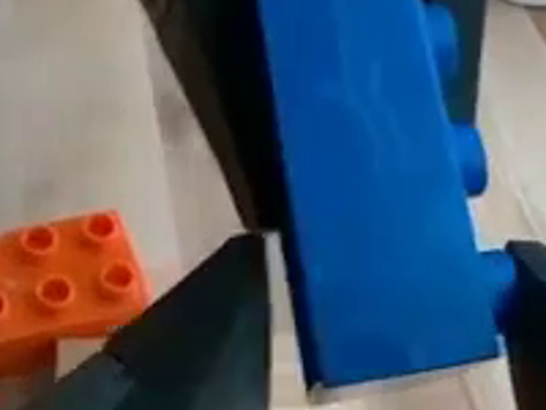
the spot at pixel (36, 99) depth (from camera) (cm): 29.3
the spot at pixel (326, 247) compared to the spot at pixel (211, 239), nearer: spot at pixel (326, 247)
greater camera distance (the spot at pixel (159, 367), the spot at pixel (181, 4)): spot at pixel (181, 4)
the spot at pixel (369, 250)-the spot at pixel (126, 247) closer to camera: spot at pixel (369, 250)
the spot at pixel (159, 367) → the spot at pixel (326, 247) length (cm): 2.8
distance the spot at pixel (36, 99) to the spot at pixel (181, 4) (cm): 19.0
